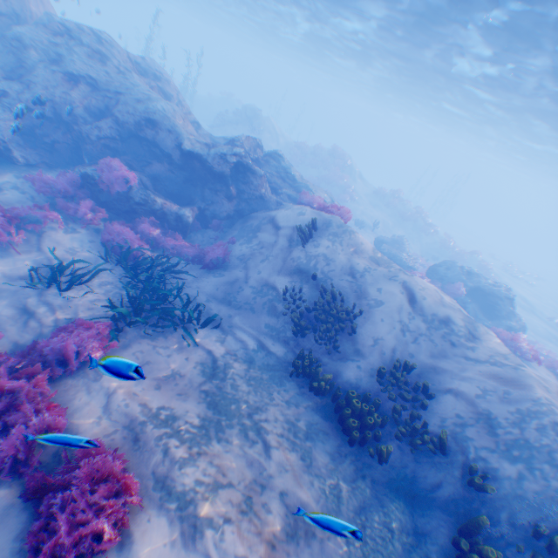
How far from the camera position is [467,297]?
16.3 meters

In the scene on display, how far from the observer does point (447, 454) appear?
19.4 feet

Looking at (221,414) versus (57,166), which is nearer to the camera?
(221,414)

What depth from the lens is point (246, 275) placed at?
10398mm

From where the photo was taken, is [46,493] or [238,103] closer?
[46,493]

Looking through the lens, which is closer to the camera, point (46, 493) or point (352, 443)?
point (46, 493)

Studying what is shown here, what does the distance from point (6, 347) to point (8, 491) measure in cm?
326

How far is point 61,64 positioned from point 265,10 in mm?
25039

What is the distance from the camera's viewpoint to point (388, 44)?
21625 mm

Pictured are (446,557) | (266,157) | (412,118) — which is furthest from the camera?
(412,118)

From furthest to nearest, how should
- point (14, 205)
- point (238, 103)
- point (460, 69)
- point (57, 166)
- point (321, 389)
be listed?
1. point (238, 103)
2. point (460, 69)
3. point (57, 166)
4. point (14, 205)
5. point (321, 389)

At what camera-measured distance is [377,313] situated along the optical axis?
28.7 ft

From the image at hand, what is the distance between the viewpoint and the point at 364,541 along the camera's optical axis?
458cm

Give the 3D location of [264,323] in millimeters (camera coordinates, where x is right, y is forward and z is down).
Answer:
(-473, 9180, 1477)

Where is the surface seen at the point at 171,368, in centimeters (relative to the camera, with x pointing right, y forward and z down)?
(-262, 678, 217)

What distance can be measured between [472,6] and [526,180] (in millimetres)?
69758

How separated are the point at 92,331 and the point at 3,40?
43.2 feet

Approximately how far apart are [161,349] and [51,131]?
1026cm

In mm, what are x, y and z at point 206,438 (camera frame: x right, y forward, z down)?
(-1380, 5289, 3033)

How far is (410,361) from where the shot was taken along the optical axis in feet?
25.4

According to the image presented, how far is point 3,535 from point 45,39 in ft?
54.4

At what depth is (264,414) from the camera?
624cm

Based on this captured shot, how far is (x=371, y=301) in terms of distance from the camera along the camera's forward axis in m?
9.09
